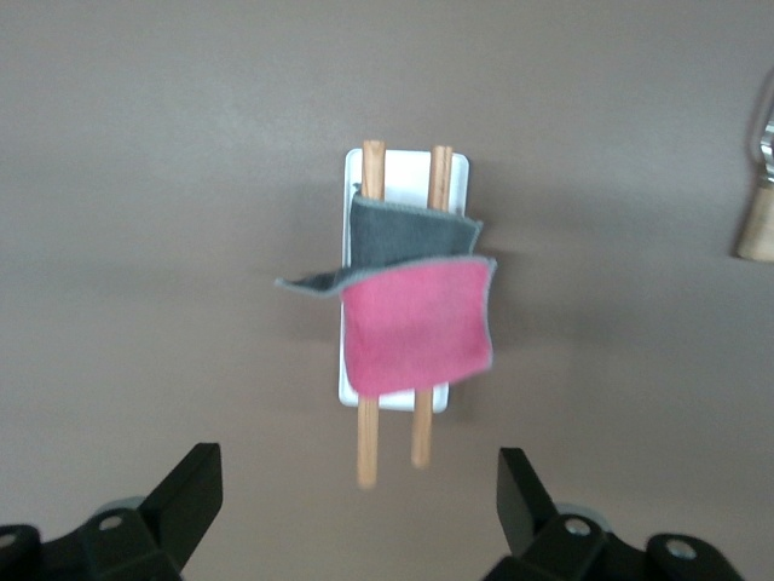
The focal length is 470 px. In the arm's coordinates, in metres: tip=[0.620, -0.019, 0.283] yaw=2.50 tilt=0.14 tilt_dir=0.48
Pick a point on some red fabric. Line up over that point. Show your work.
Red fabric: at (415, 320)
Where the gripper would land: (389, 340)
Offset right in the picture ≈ 0.017 m
Offset up in the picture ≈ 0.012 m
Picture right, in the arm's axes = (cos(yaw), sin(yaw)) = (cos(2.50), sin(2.50)) = (-0.801, 0.598)
Picture up, in the arm's axes = (-sin(yaw), cos(yaw)) = (-0.598, -0.801)
Move = offset right * picture right + offset up * picture up = 0.017 * (-0.801, 0.598) + 0.012 * (-0.598, -0.801) = (-0.021, 0.001) m
Target = tip + move = (0.620, -0.019) + (-0.021, 0.001) = (0.599, -0.018) m
Distance to move = sqrt((-0.021)^2 + 0.001^2) = 0.021 m
Lined up before moving (within 0.02 m)? 0.021 >= 0.02, so no
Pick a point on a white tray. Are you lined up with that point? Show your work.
White tray: at (406, 168)
Where the gripper would land: (389, 340)
Offset right in the picture ≈ 0.010 m
Offset up in the picture ≈ 0.116 m
Picture right, in the arm's axes = (cos(yaw), sin(yaw)) = (cos(2.50), sin(2.50)) = (-0.801, 0.598)
Picture up, in the arm's axes = (-sin(yaw), cos(yaw)) = (-0.598, -0.801)
Move = offset right * picture right + offset up * picture up = 0.010 * (-0.801, 0.598) + 0.116 * (-0.598, -0.801) = (-0.077, -0.087) m
Target = tip + move = (0.620, -0.019) + (-0.077, -0.087) = (0.543, -0.106) m
Distance to move = sqrt((-0.077)^2 + (-0.087)^2) = 0.116 m
Lined up (within 0.02 m)? 0.116 >= 0.02, so no
